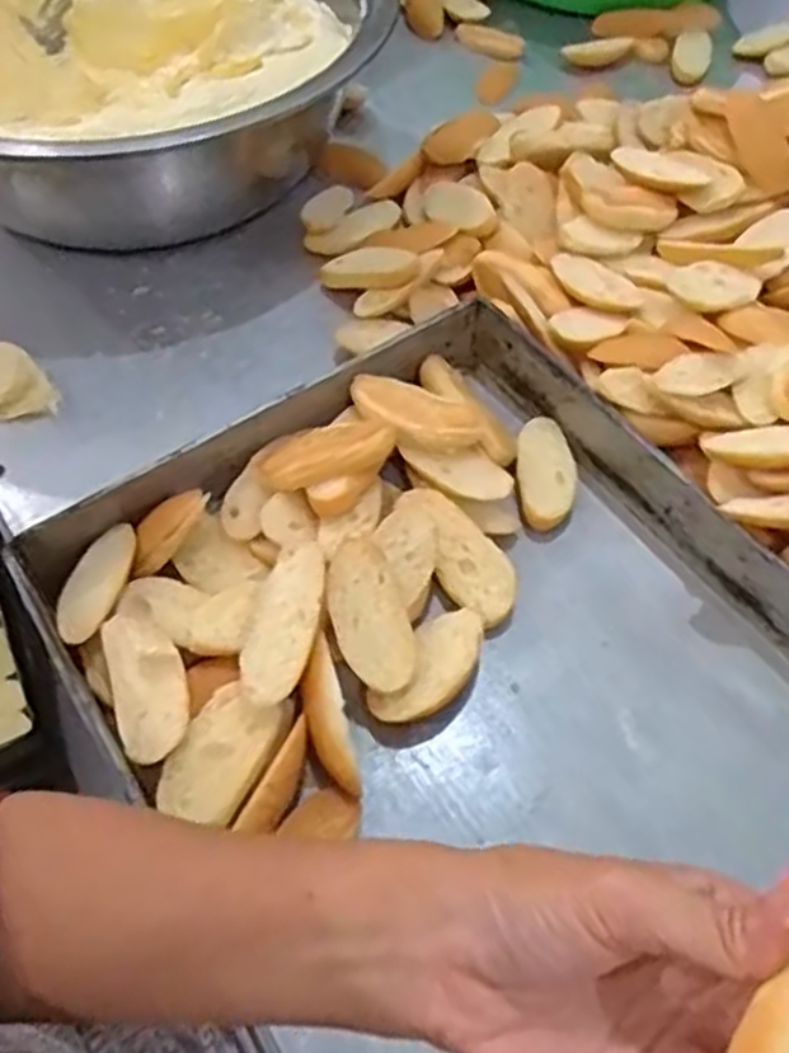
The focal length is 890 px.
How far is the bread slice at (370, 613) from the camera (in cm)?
50.9
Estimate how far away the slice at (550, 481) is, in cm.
60.5
